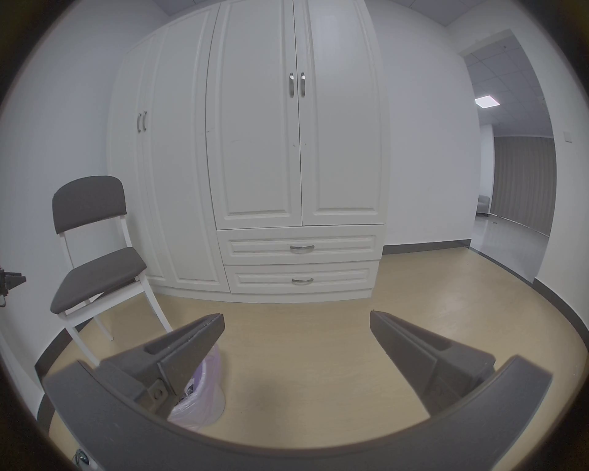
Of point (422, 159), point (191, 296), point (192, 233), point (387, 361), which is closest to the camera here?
point (387, 361)

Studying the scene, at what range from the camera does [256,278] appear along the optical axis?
78.9cm

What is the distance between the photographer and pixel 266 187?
0.641m

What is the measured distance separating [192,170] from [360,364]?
1.071 meters

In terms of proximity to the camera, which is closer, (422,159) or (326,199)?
(326,199)

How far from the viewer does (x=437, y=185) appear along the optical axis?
3.679 feet

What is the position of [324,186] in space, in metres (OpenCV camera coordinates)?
(0.126, -0.205, 0.640)

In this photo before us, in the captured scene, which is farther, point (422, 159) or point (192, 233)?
point (422, 159)

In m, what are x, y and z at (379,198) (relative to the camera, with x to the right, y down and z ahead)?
(0.378, -0.168, 0.650)

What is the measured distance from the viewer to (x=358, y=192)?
0.645 m

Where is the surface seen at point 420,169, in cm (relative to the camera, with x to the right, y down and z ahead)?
(108.6, -57.2, 108.2)

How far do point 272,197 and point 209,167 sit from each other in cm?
31.2

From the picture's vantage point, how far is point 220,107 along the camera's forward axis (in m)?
0.519

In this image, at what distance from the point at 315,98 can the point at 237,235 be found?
680 millimetres

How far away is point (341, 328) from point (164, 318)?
759 mm

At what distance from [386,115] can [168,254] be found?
4.243ft

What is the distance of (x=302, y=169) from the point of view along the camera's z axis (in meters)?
0.617

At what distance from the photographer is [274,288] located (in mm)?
808

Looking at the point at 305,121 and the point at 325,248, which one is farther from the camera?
the point at 325,248

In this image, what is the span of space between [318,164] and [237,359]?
0.863 m

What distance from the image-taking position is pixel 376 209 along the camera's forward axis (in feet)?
2.188

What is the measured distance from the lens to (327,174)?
0.624 metres

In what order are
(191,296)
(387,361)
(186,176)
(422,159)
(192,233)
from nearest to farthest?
1. (387,361)
2. (186,176)
3. (192,233)
4. (191,296)
5. (422,159)
